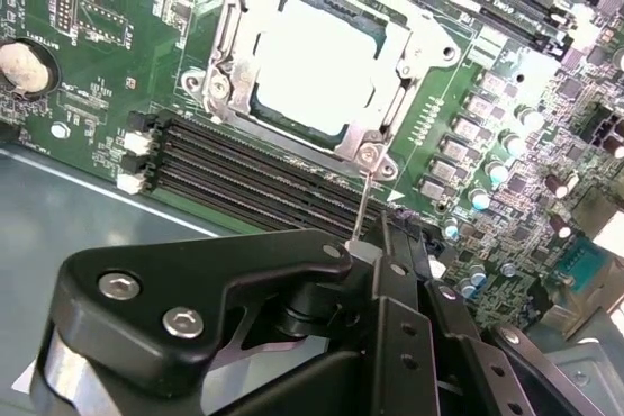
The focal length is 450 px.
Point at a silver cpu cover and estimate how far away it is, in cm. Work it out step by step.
Pixel: (326, 73)
Opposite edges: (219, 20), (410, 102)
Apparent size = √((410 − 219)² + (102 − 20)²) = 208 px
True size ≈ 8.3 cm
Depth = focal length × true size ÷ apparent size = 450 × 8.3 ÷ 208 = 18.0 cm
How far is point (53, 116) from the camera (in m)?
0.202
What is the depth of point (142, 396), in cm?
6.9
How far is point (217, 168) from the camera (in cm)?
20.9
